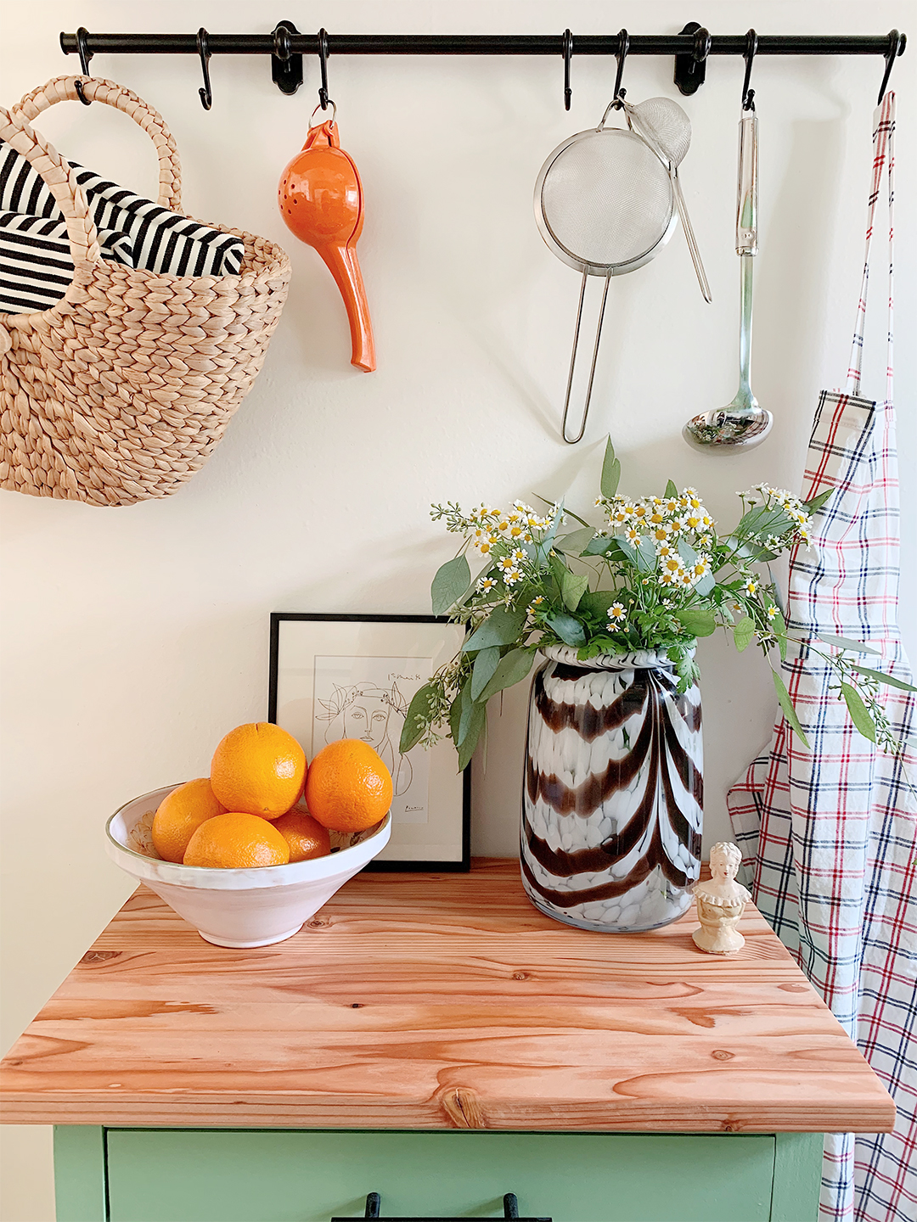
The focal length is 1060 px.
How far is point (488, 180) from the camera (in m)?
0.946
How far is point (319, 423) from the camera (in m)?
0.977
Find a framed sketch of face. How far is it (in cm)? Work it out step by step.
Pixel: (373, 714)
Edge pixels: (312, 613), (464, 868)
Apparent size = √((464 - 312)² + (868 - 613)²) = 297 px
Real size ≈ 27.5 cm
Depth = focal length × real size / apparent size = 1060 × 27.5 / 297 = 98.1 cm
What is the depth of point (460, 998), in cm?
78.7
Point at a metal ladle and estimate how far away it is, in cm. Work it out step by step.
Pixel: (745, 405)
Edge pixels: (728, 451), (752, 92)
Apparent size = √((752 - 728)² + (451 - 92)²) = 360 px
Real size ≈ 32.1 cm
Depth = focal length × real size / apparent size = 1060 × 32.1 / 360 = 94.5 cm
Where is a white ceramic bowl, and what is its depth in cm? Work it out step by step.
Pixel: (238, 890)
Edge pixels: (113, 860), (342, 885)
Apparent size = √((342 - 113)² + (885 - 860)²) = 230 px
Real size ≈ 17.6 cm
Depth = focal length × real size / apparent size = 1060 × 17.6 / 230 = 81.1 cm
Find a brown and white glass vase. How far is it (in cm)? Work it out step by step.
Pixel: (610, 791)
Edge pixels: (610, 657), (613, 930)
Apparent size = √((613 - 610)² + (930 - 657)²) = 273 px
Real size ≈ 22.1 cm
Depth = focal length × real size / apparent size = 1060 × 22.1 / 273 = 85.8 cm
